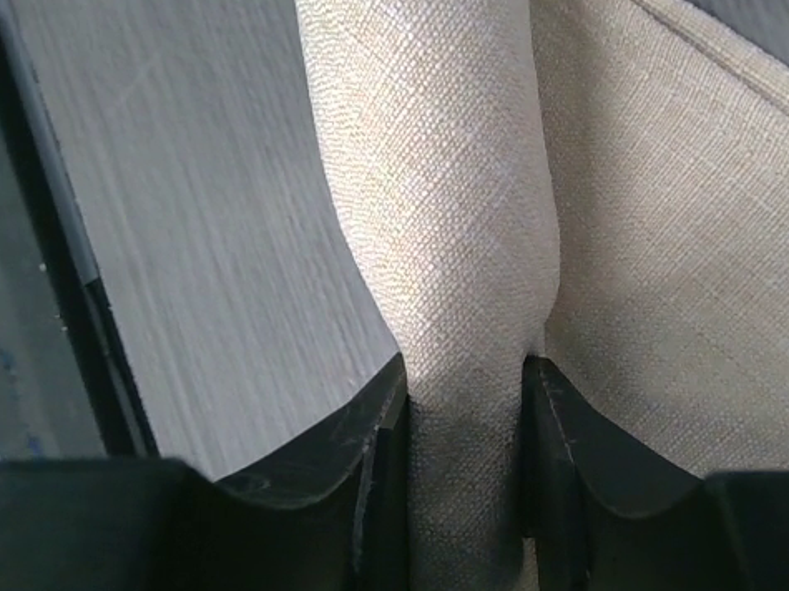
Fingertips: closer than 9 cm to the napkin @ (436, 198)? yes
